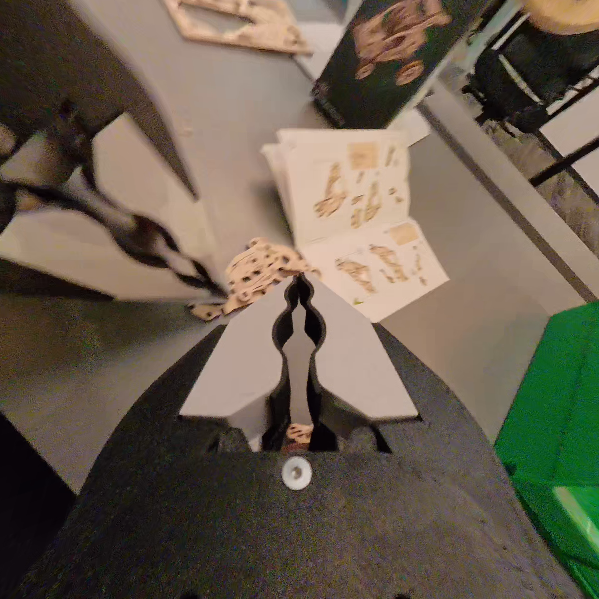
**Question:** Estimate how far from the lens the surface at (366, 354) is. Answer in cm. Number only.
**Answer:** 8.2

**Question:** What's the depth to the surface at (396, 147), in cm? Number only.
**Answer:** 25.9

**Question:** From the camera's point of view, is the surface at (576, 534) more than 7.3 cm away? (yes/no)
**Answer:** yes

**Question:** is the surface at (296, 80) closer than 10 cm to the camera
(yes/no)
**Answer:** no

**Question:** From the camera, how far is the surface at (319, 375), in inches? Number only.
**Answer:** 2.9

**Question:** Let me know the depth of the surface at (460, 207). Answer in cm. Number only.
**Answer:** 35.5

